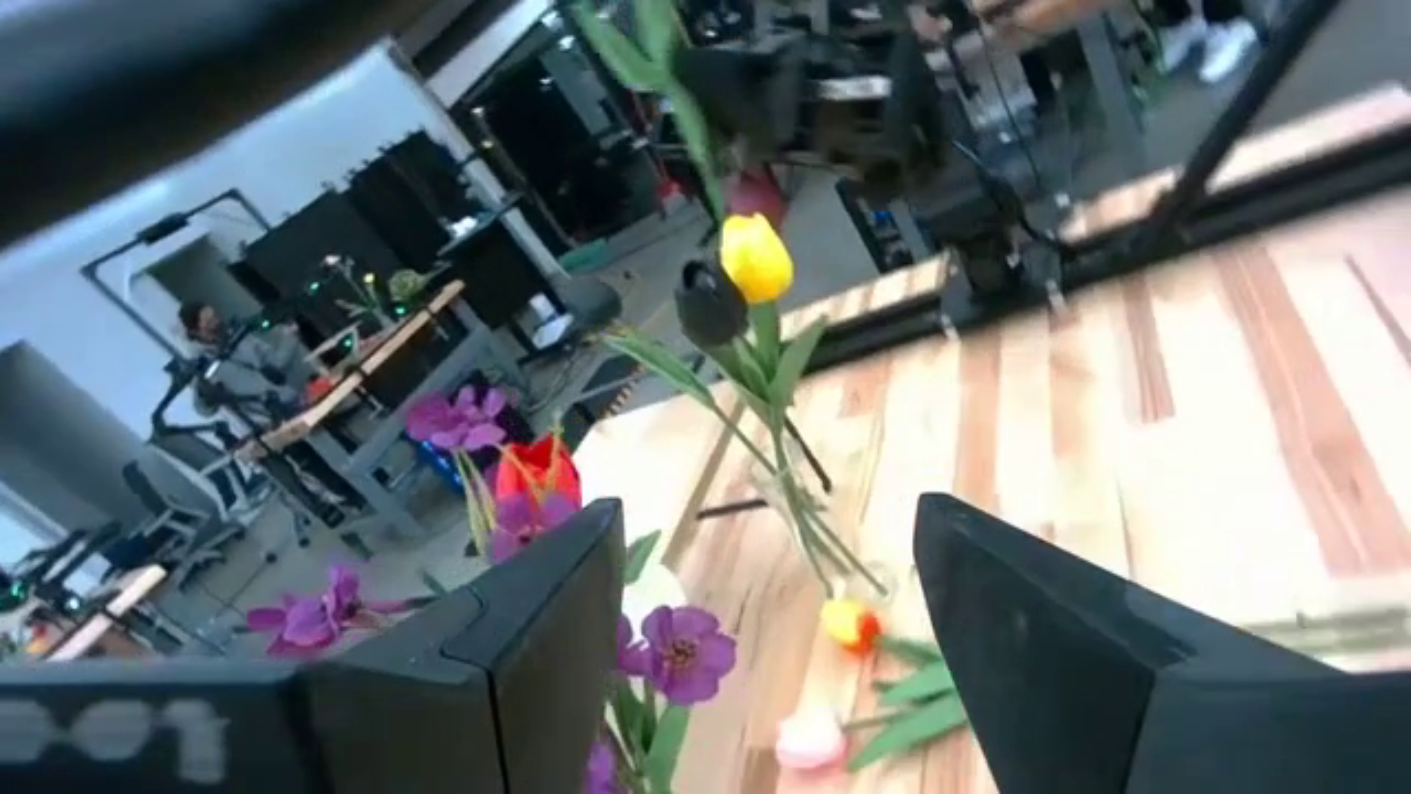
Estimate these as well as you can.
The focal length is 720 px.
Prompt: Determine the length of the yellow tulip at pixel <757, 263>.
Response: 4.5 centimetres.

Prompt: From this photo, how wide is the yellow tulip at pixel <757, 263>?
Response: 3.2 centimetres.

